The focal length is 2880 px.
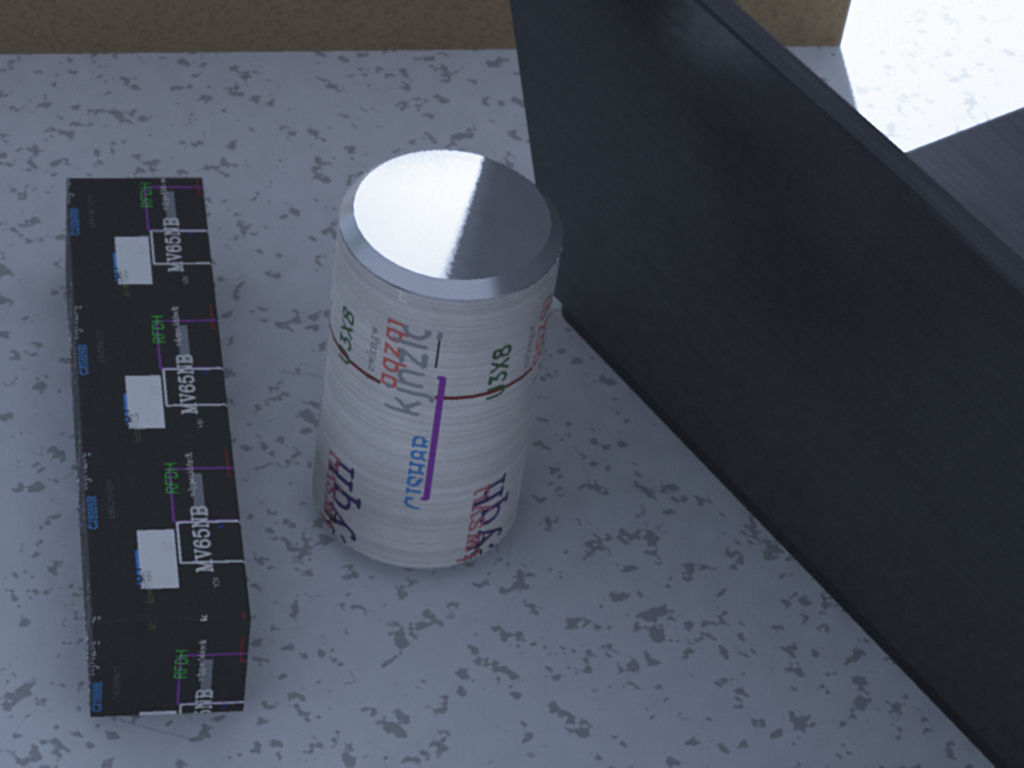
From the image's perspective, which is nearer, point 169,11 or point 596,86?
point 596,86

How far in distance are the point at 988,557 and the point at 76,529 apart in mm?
287

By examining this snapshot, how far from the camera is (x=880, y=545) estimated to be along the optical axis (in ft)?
2.816

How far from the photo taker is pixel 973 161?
3.504 feet

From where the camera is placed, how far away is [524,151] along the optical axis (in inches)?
41.76

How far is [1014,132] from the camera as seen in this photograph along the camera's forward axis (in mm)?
1084

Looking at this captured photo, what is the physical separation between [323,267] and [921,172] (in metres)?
0.326

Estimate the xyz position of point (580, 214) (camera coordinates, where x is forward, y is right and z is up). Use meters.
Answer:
(0.928, 0.022, 0.055)

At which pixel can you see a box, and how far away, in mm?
[153,452], 867 mm

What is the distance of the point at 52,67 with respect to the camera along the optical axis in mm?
1064

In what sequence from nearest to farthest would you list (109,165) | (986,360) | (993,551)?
(986,360)
(993,551)
(109,165)

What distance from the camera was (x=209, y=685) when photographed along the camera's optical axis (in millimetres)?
843

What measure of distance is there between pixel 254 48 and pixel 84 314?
0.208m

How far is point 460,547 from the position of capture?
2.940 ft

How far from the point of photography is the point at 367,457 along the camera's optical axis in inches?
34.32

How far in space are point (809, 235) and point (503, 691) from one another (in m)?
0.180

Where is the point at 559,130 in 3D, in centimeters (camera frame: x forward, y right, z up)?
(90.5, 1.5, 8.0)

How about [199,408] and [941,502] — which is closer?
[941,502]
